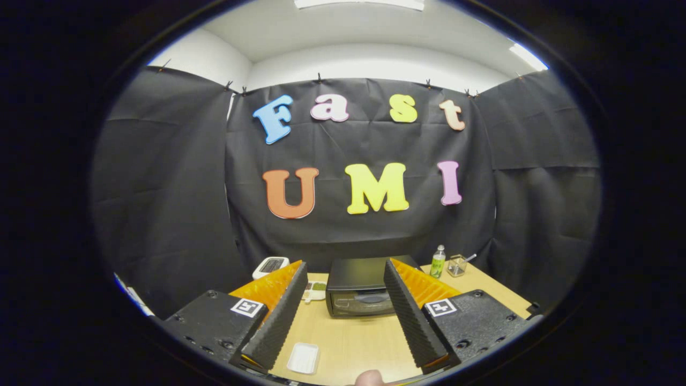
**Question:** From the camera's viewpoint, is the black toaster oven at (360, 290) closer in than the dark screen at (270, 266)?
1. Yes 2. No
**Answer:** 1

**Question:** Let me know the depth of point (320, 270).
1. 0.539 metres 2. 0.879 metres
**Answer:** 2

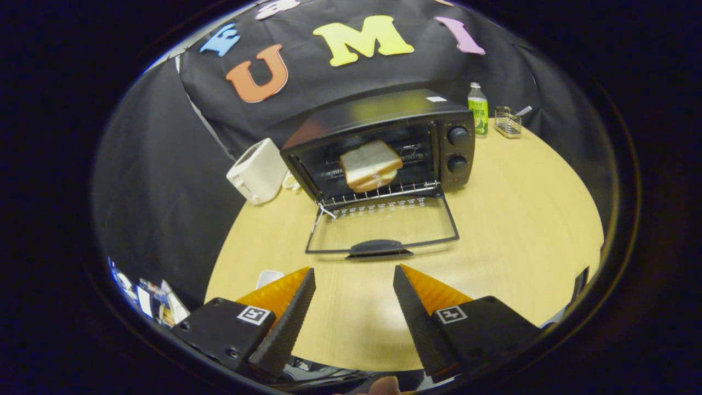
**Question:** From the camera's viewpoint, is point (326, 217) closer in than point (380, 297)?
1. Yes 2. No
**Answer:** 2

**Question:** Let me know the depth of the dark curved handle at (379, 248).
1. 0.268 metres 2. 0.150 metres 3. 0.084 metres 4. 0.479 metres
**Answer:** 1

